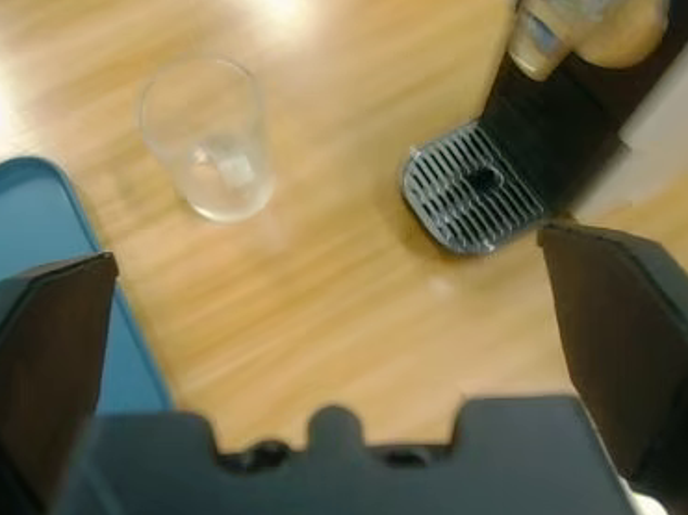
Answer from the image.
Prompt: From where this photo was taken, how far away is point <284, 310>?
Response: Around 35.9 centimetres.

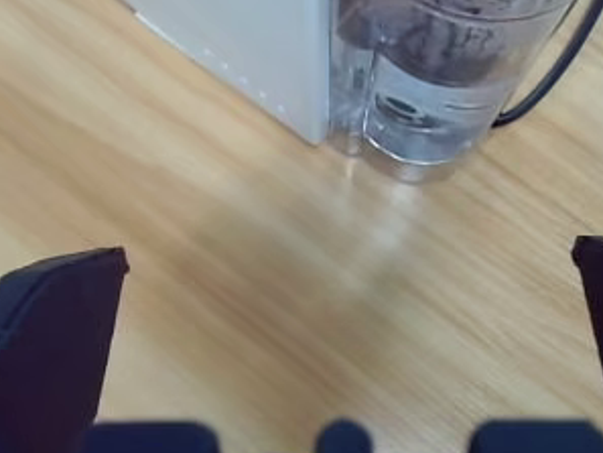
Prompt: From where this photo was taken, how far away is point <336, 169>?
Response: Around 32.1 centimetres.

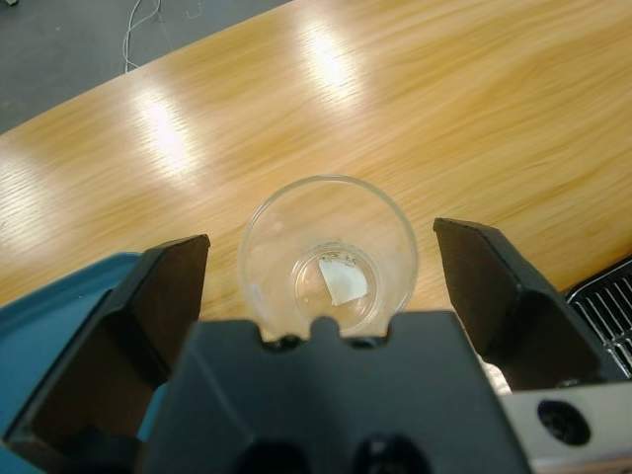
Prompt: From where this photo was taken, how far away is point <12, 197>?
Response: Around 24.6 centimetres.

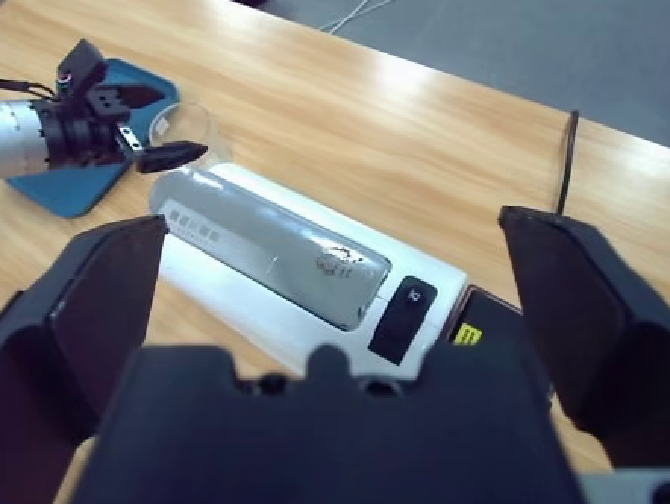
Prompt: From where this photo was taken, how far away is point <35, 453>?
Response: Around 7.2 centimetres.

